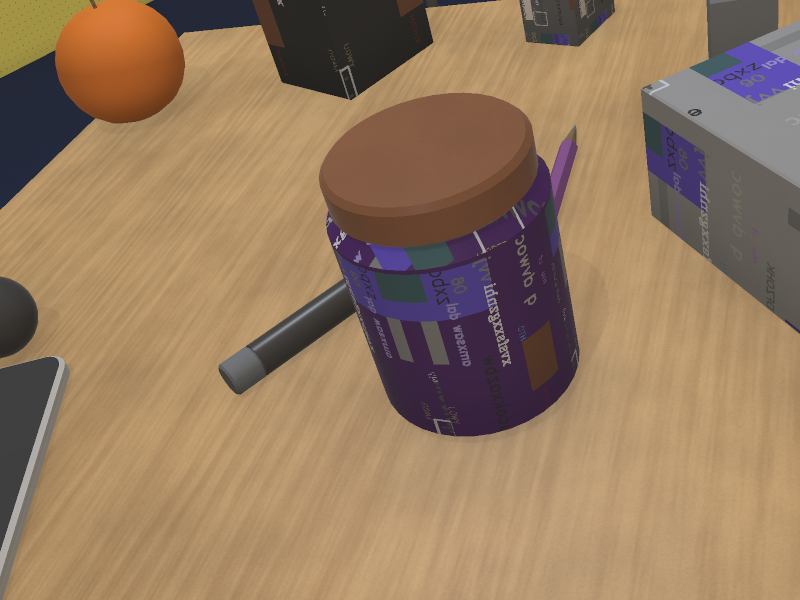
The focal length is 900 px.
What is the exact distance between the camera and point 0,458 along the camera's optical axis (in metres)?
0.371

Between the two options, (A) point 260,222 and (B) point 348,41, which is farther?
(B) point 348,41

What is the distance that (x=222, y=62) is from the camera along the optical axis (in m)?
0.657

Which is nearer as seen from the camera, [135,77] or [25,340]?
[25,340]

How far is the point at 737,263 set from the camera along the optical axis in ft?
1.135

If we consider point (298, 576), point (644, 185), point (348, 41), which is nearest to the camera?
point (298, 576)

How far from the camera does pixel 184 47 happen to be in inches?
27.53

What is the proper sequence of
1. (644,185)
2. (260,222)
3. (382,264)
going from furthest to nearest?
(260,222) → (644,185) → (382,264)

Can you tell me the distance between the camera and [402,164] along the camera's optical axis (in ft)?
0.927

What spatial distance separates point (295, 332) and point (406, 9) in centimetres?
27.6

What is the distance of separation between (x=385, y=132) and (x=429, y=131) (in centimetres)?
1.6

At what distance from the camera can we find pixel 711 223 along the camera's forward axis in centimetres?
35.2

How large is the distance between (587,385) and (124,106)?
14.99 inches

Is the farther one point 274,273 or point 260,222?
point 260,222

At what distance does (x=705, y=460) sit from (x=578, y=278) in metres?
0.107

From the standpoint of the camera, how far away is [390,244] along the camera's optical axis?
0.896 feet

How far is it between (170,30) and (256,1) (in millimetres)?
66

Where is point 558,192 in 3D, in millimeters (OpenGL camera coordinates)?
(73, 50, -417)

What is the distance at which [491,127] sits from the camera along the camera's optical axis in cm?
28.6

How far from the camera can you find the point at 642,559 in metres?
0.274

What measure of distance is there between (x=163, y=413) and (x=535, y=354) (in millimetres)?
166

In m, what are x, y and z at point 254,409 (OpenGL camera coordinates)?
(-0.059, -0.045, -0.368)

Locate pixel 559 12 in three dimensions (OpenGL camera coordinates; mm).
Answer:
(94, 169, -530)
